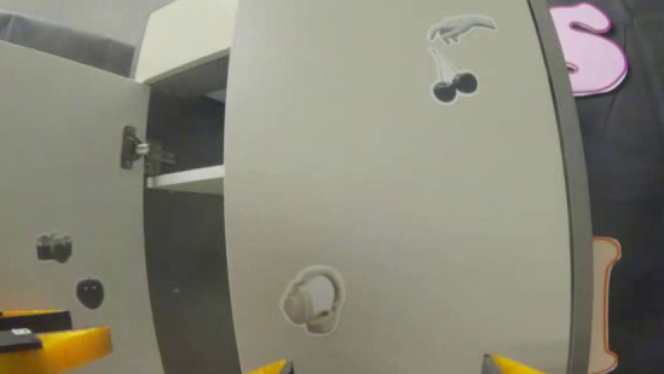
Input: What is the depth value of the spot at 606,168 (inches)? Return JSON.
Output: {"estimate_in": 21}
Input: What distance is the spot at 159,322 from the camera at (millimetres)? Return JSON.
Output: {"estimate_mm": 470}
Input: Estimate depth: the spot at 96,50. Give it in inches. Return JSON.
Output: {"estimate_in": 31}
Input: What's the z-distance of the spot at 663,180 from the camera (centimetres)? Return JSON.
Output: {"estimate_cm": 48}
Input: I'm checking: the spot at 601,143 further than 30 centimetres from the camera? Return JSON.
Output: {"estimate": true}
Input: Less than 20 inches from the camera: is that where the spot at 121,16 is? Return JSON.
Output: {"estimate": false}
